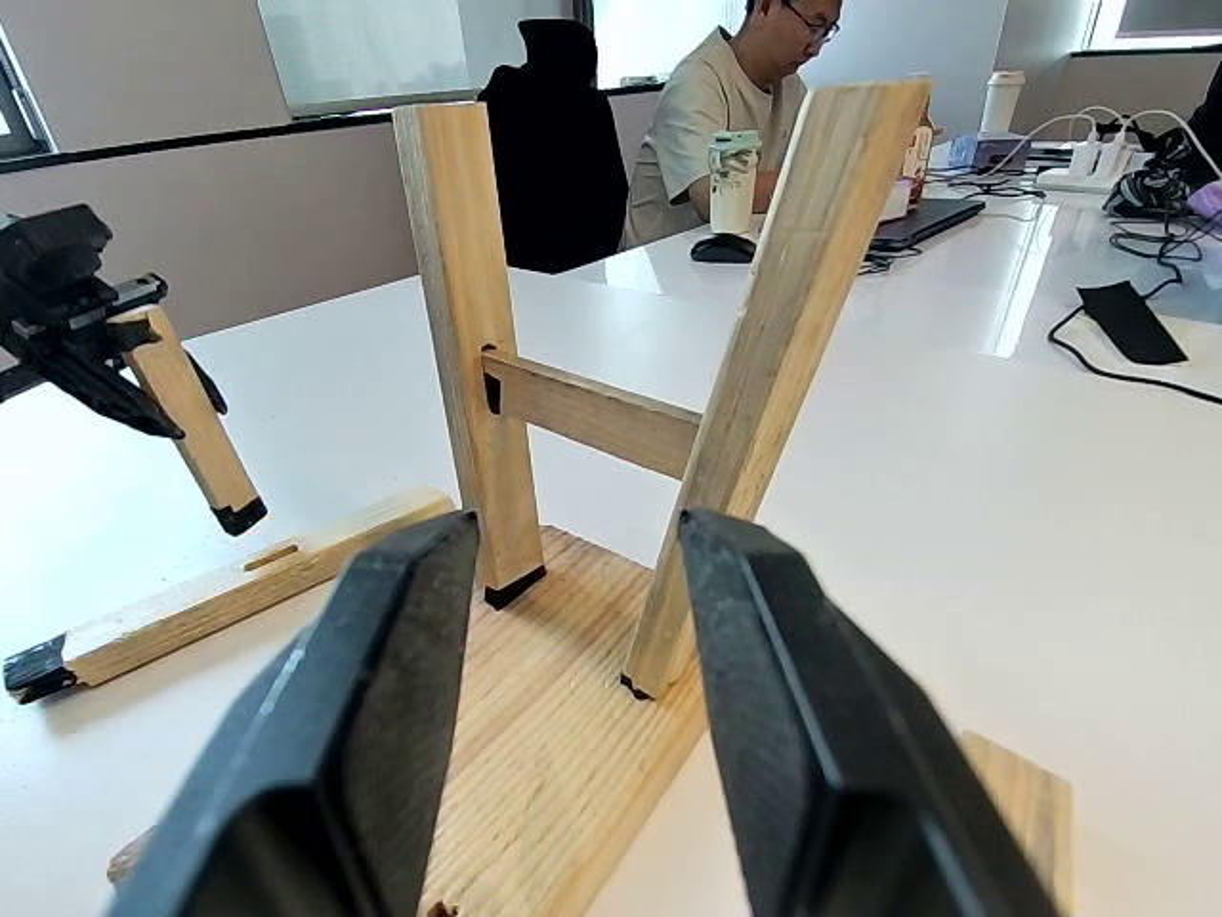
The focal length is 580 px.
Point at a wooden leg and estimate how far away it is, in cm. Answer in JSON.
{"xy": [854, 128], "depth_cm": 12.6}
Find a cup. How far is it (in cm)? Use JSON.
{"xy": [736, 148], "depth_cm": 89.6}
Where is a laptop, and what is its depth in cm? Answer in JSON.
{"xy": [940, 214], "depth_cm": 89.7}
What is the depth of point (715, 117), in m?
1.10
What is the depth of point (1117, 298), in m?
0.57
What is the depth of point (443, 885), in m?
0.18
